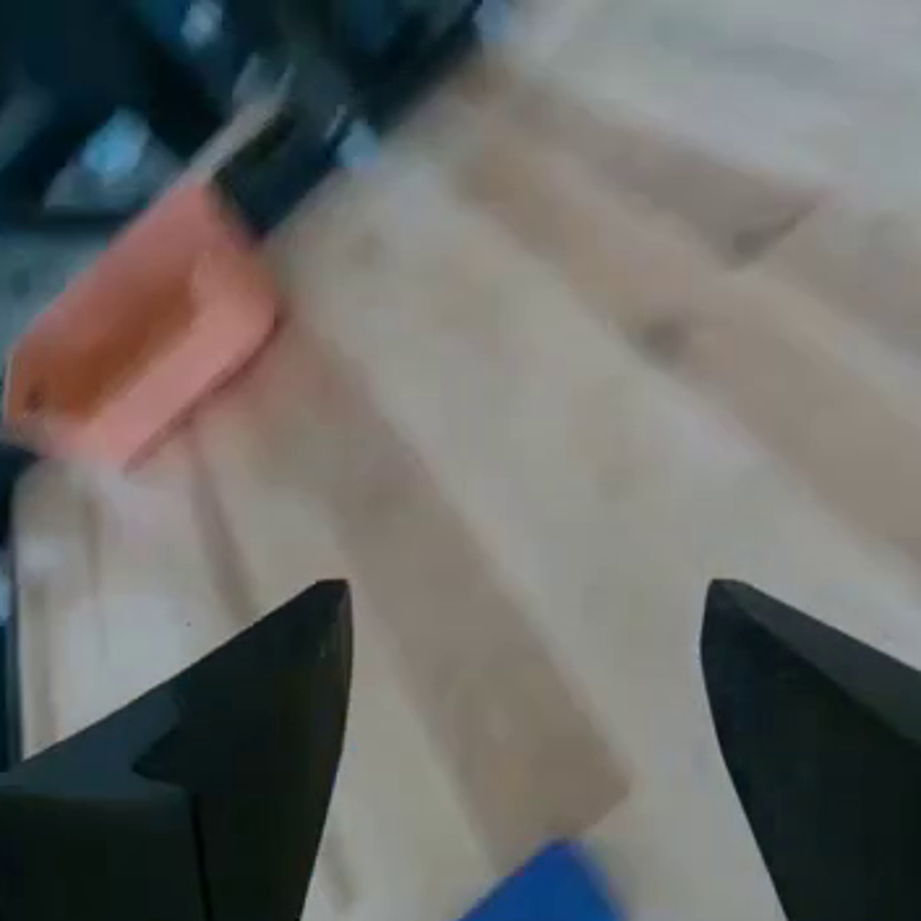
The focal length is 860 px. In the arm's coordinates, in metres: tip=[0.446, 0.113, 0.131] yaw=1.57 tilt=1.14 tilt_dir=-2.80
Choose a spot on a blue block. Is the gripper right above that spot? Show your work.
Blue block: at (559, 888)
Spot straight below the gripper: (849, 851)
Error right in the image ≈ -0.067 m
Error up in the image ≈ -0.002 m
Image right, in the arm's axes = (cos(yaw), sin(yaw)) = (cos(1.57), sin(1.57)) = (0.001, 1.000)
Image up, in the arm's axes = (-sin(yaw), cos(yaw)) = (-1.000, 0.001)
Move = error right · image right + error up · image up = -0.067 · (0.001, 1.000) + (-0.002) · (-1.000, 0.001) = (0.002, -0.067) m
Target = tip + move = (0.446, 0.113) + (0.002, -0.067) = (0.448, 0.046) m
Length of the move = √(0.002² + (-0.067)²) = 0.067 m
Lined up (within 0.02 m)? 0.067 ≥ 0.02, so no
